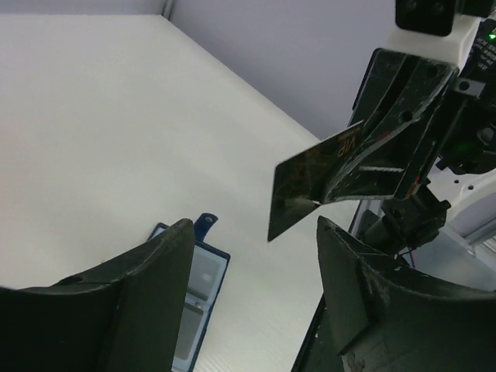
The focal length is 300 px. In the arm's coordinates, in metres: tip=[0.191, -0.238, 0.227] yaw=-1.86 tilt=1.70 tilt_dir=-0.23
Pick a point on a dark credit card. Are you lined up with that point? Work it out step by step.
Dark credit card: pixel (310, 178)
Going straight down, the gripper lands at: (149, 362)
Offset right in the image: about 0.030 m
Offset up in the image: about 0.037 m
Image right, in the arm's axes = (cos(yaw), sin(yaw)) = (cos(-1.86), sin(-1.86)) = (-0.285, -0.958)
Image up, in the arm's axes = (-sin(yaw), cos(yaw)) = (0.958, -0.285)
Move = offset right * image right + offset up * image up = 0.030 * (-0.285, -0.958) + 0.037 * (0.958, -0.285) = (0.027, -0.039) m
Target = tip + move = (0.191, -0.238) + (0.027, -0.039) = (0.218, -0.277) m
Length of the move = sqrt(0.027^2 + (-0.039)^2) = 0.047 m
Lined up (within 0.02 m)? 0.047 >= 0.02, so no
